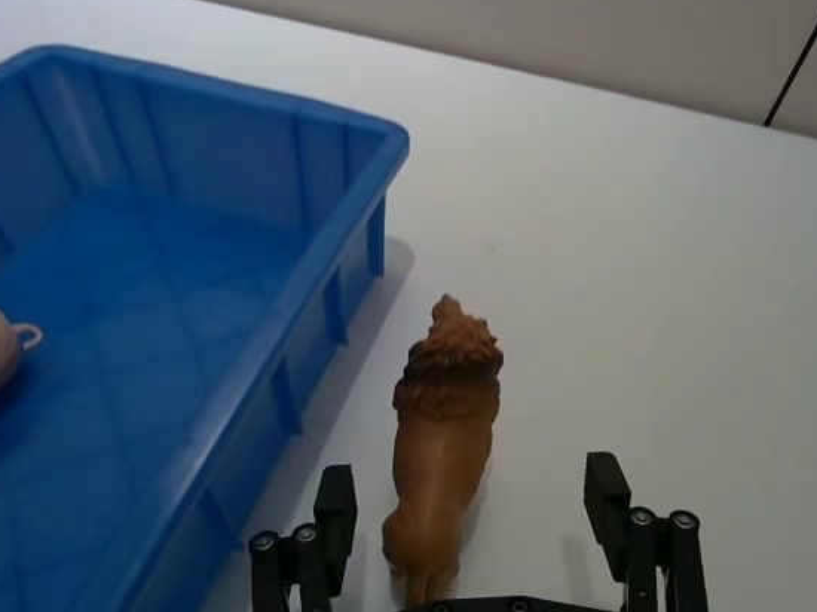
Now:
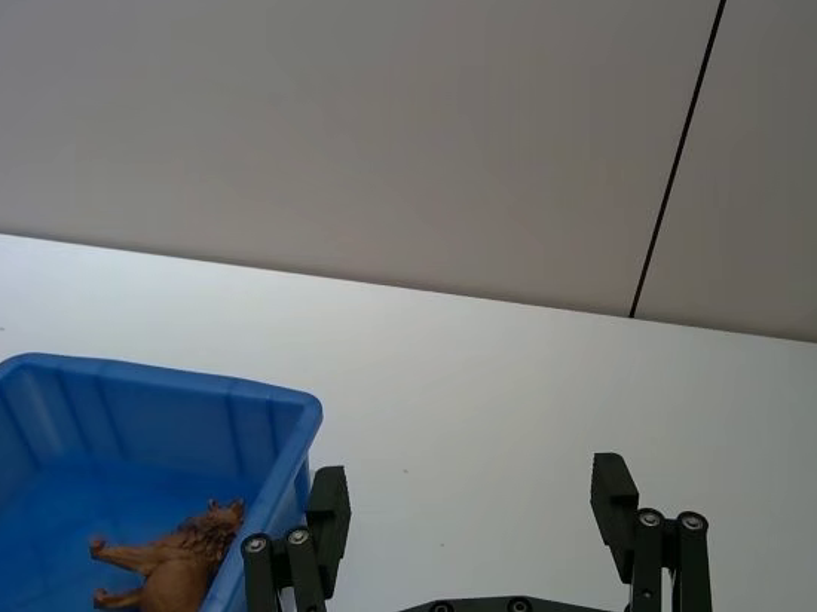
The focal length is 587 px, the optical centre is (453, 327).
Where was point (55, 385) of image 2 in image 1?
[91, 89]
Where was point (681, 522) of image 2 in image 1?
on the gripper
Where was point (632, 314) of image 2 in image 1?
[768, 121]
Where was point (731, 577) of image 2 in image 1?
out of view
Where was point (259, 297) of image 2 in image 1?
[328, 57]
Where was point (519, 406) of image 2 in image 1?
[627, 201]
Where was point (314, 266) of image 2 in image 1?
[393, 31]
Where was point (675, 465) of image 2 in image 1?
[811, 286]
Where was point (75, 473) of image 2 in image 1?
[118, 205]
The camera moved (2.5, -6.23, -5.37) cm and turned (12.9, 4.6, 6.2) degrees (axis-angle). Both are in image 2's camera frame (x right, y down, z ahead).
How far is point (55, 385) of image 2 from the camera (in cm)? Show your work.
Match in image 1: (91, 89)
Lens distortion: small
Corrected for the turn = (91, 89) rotated by (-12.9, -4.6, -6.2) degrees = (29, 265)
Shift in y = 265 - 385 = -120 px
Pixels from centre = 265 - 327 = -62 px
Depth = (focal length × move down - pixels from centre × move ahead) / shift = (587 × (-6.23) - (-62) × (-5.37)) / (-120) = (-3657.01 - 332.94) / (-120) = -3989.95 / (-120) = 33.2 cm
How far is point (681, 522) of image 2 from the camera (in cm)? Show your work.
Match in image 1: it moves with the camera, so can't triangulate
Estimated depth ≈ 14.8 cm
